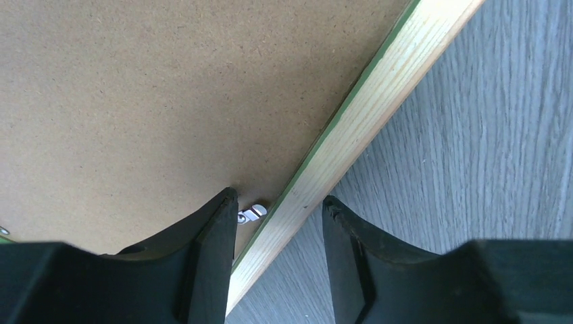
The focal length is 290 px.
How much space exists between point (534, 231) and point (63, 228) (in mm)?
294

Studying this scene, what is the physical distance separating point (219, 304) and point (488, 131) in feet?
0.414

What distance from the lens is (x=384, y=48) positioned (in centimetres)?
9.2

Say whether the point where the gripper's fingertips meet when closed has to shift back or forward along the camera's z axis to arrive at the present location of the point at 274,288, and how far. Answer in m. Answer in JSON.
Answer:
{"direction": "forward", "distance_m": 0.065}

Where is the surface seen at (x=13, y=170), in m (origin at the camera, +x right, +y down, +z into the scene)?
(-0.175, 0.005, 0.184)

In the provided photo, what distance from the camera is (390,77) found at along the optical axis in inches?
3.73

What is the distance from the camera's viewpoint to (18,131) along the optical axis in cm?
16.2

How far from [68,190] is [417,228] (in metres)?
0.211

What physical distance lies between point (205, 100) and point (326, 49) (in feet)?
0.186

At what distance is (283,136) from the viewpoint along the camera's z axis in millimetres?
130

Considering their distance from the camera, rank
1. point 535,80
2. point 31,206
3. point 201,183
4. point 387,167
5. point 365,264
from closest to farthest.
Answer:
point 365,264 → point 535,80 → point 387,167 → point 201,183 → point 31,206

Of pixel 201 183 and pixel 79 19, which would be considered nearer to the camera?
pixel 79 19

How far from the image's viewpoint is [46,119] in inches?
6.03

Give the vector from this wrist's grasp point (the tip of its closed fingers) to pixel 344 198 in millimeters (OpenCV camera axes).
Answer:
(34, 0, 5)

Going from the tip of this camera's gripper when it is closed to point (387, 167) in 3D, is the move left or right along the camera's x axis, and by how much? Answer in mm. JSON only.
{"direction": "right", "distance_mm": 51}

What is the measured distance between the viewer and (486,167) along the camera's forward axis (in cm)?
12.8

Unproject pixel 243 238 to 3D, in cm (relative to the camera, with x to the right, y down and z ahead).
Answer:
(-2.5, 4.4, 17.0)

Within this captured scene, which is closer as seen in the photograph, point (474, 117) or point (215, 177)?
point (474, 117)

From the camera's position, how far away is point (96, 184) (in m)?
0.175

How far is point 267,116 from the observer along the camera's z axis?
126 mm

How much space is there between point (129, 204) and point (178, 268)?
137 mm

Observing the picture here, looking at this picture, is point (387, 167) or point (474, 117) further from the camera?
point (387, 167)

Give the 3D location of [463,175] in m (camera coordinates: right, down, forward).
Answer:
(0.081, 0.006, 0.132)

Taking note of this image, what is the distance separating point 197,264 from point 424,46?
3.59 inches

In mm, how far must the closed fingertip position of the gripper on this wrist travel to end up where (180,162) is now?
56

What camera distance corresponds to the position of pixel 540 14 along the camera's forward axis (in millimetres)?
95

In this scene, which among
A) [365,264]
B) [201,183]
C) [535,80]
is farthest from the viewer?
[201,183]
